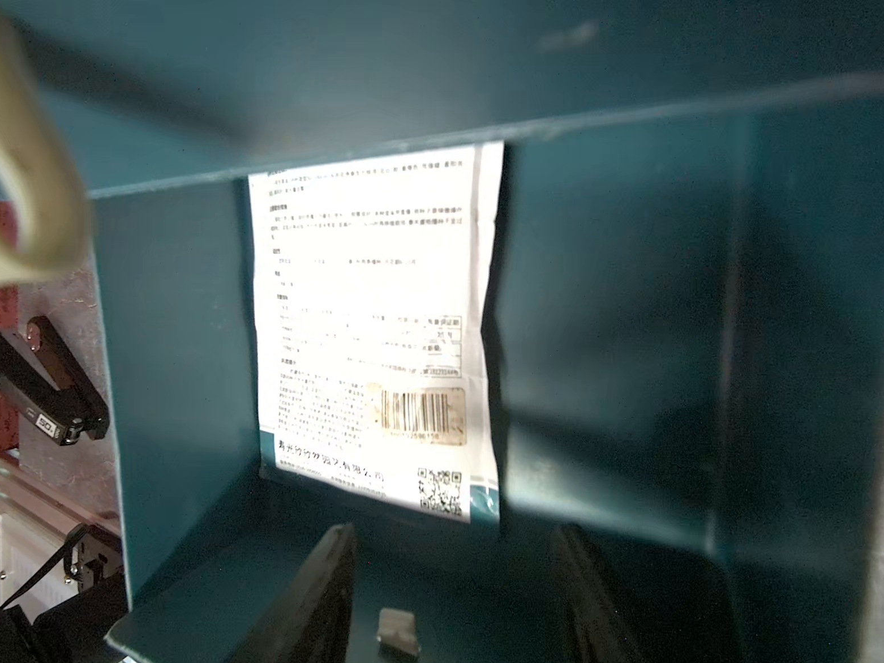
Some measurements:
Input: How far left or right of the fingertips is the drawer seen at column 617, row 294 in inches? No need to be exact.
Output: Compared with the fingertips, the drawer seen at column 617, row 294 sits off to the side by 2 inches right.
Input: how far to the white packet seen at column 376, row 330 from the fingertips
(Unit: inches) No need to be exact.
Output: The white packet seen at column 376, row 330 sits 3 inches from the gripper's fingertips.
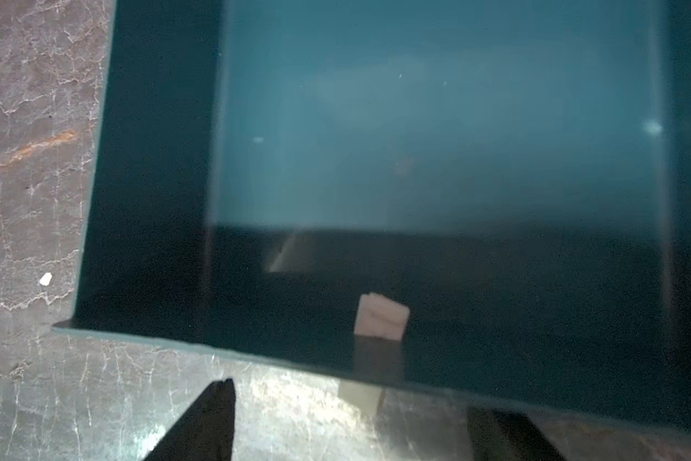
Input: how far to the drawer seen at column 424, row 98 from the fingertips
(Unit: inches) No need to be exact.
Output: The drawer seen at column 424, row 98 sits 4 inches from the gripper's fingertips.
